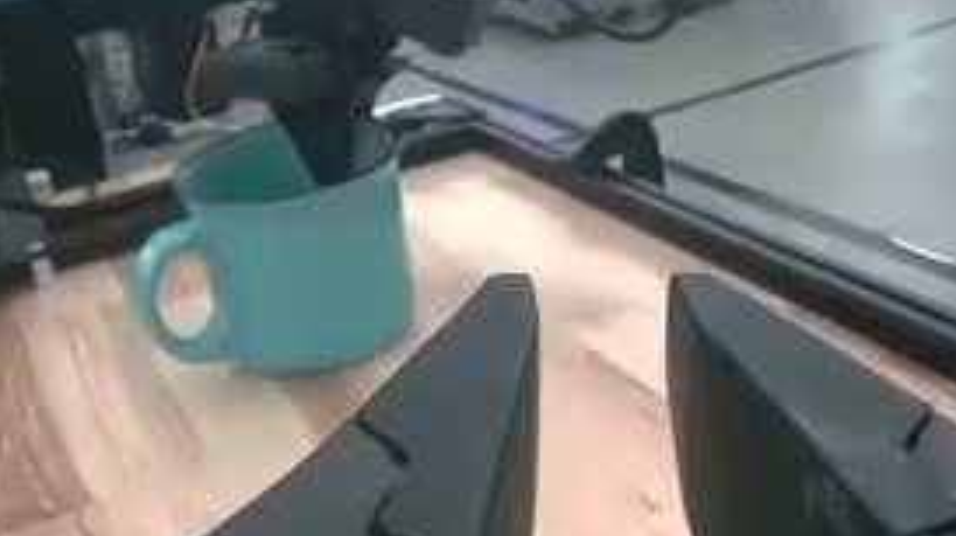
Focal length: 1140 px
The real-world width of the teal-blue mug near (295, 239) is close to 0.126 m.
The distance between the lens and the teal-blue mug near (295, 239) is 0.524 m.
